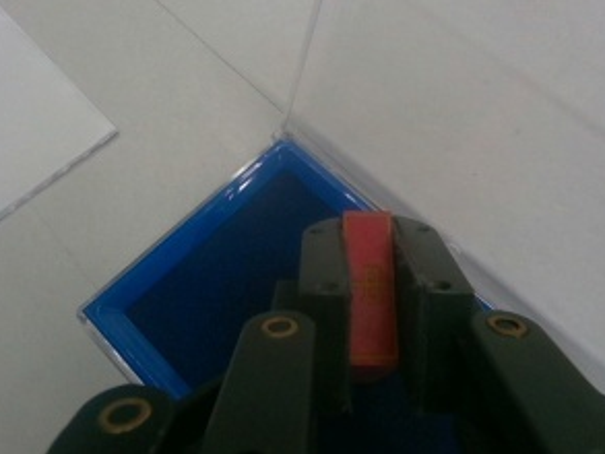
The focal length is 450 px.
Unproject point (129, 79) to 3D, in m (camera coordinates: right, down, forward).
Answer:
(-0.069, -0.059, 0.184)

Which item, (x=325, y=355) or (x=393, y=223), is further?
(x=393, y=223)

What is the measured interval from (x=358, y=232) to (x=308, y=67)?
4.08 inches

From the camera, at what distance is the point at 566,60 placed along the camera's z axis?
0.180 metres

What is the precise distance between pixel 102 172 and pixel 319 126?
3.22 inches

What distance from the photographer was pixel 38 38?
0.637 feet

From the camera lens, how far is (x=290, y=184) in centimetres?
14.6

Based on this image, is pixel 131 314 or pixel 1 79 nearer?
pixel 131 314

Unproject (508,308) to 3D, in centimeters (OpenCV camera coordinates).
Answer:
(6.8, 2.7, 14.3)

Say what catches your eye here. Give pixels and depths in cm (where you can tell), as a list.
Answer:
- clear plastic box (302, 77)
- shallow blue tray (199, 281): 13.4 cm

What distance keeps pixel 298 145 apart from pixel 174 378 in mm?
80

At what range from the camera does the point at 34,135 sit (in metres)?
0.175

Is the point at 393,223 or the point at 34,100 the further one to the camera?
the point at 34,100

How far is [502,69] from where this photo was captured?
0.180m

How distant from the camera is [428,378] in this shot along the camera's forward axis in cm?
7.5

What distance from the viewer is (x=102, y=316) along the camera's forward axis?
5.13 inches

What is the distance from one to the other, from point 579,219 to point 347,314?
118 mm

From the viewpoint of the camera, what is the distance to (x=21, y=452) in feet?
0.436
